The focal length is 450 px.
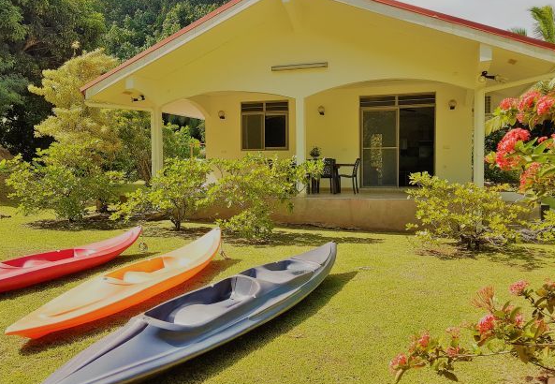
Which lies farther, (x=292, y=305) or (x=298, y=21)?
(x=298, y=21)

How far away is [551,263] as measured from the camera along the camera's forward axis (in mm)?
6500

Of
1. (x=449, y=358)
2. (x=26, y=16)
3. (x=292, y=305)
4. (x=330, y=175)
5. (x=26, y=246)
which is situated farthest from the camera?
(x=26, y=16)

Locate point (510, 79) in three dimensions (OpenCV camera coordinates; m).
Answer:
(4.84, -2.35, 9.32)

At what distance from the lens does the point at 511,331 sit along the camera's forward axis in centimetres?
235

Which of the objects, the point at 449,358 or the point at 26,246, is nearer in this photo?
the point at 449,358

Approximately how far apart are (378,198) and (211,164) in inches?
143

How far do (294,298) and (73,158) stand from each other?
25.9ft

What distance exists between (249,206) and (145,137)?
30.6 feet

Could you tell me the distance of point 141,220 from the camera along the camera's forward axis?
10.3m

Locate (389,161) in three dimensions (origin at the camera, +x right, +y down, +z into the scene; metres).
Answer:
(3.11, -0.84, 12.39)

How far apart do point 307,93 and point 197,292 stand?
6.51 meters

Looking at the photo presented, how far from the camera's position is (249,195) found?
802 cm

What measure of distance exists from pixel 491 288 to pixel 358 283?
3.06m

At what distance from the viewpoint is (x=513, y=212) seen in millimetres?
7183

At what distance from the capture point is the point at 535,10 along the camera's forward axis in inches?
792

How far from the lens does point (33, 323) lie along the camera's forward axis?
360cm

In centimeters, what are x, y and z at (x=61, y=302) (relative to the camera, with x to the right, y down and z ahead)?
(-198, 102, 406)

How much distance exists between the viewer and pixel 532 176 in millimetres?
2671

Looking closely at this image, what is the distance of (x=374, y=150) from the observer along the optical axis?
12412 mm

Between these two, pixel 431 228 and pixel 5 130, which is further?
pixel 5 130

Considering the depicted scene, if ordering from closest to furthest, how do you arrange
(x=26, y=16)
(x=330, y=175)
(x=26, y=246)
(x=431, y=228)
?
(x=26, y=246) < (x=431, y=228) < (x=330, y=175) < (x=26, y=16)

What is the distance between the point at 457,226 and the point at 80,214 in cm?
797
